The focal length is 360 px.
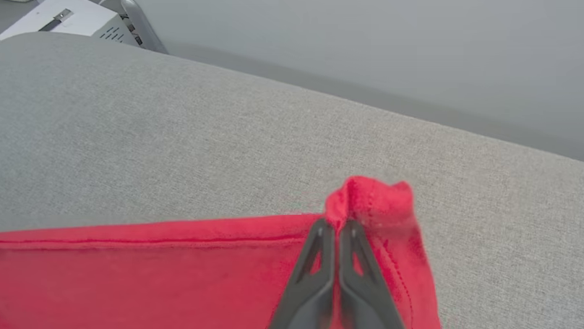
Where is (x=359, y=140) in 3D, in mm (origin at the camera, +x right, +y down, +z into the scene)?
(70, -24, 367)

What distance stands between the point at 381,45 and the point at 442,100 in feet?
0.45

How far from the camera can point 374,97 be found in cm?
64.9

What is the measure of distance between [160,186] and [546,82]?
0.50m

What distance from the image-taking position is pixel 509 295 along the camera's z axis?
0.26 meters

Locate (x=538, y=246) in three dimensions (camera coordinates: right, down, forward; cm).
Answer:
(20.8, 6.9, 27.6)

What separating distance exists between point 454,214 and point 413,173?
0.06 m

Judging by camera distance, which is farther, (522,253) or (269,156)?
(269,156)

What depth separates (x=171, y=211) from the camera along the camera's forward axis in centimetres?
34.3

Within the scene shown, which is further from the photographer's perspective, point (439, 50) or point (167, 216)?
point (439, 50)

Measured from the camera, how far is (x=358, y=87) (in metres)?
0.65

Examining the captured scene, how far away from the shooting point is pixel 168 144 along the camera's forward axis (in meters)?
0.39

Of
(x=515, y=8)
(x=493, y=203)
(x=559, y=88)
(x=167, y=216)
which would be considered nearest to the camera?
(x=493, y=203)

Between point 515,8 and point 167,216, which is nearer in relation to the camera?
point 167,216

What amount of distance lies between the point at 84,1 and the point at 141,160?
0.81 metres

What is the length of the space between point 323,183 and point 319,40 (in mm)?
352

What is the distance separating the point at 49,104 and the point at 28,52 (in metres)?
0.15

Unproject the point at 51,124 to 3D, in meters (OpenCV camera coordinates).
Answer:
(-0.281, -0.046, 0.439)

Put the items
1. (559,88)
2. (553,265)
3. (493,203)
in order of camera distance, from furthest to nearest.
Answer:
(559,88), (493,203), (553,265)

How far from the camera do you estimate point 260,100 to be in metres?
0.42

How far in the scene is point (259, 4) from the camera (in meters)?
0.61

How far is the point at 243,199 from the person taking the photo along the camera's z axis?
33.9cm

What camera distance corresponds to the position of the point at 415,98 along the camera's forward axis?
1.968ft
